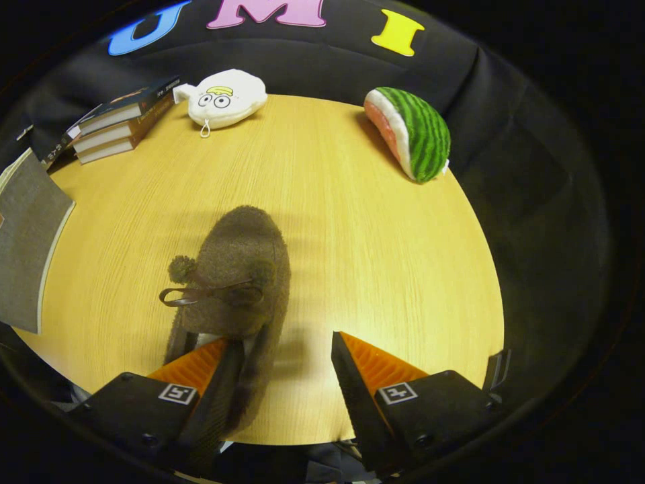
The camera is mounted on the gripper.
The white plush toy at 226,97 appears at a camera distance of 28 centimeters.
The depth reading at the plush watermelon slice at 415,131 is 30 centimeters.
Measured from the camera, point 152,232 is 21 centimeters away.
